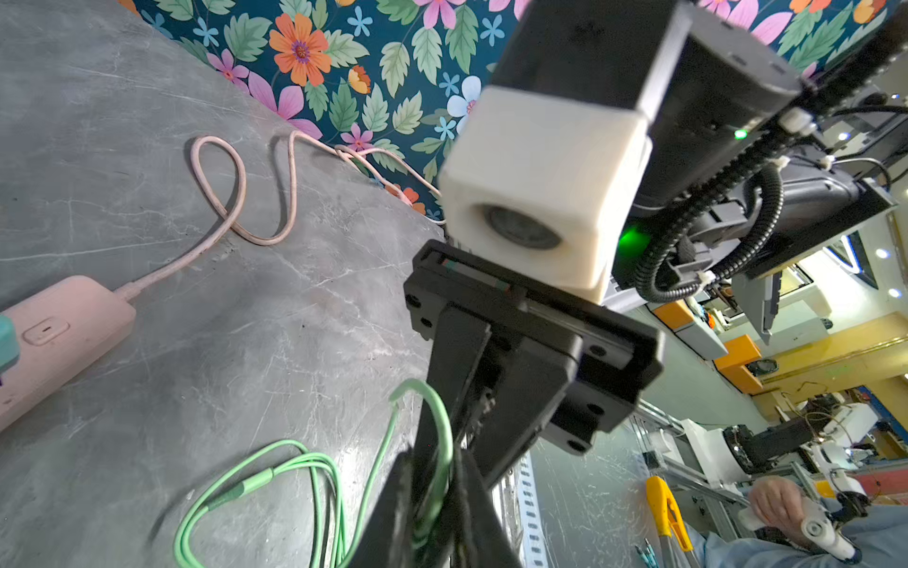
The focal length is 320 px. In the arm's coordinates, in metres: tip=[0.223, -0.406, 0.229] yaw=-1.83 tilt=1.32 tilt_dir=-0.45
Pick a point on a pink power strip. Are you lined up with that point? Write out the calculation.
Pink power strip: pixel (74, 320)
Where the gripper would land, going straight down: (437, 466)
Gap right in the image ≈ -0.155 m
Gap up in the image ≈ 0.096 m
Image right, in the arm's axes = (cos(yaw), sin(yaw)) = (cos(-1.83), sin(-1.83)) = (-0.256, -0.967)
Image up, in the arm's axes = (-sin(yaw), cos(yaw)) = (0.967, -0.256)
Move = gap right × image right + gap up × image up = -0.155 × (-0.256, -0.967) + 0.096 × (0.967, -0.256) = (0.133, 0.125) m
Goal = tip + move = (0.223, -0.406) + (0.133, 0.125) = (0.356, -0.281) m
Distance to move = √(0.133² + 0.125²) = 0.183 m
Lined up (within 0.02 m)? 0.183 ≥ 0.02, so no
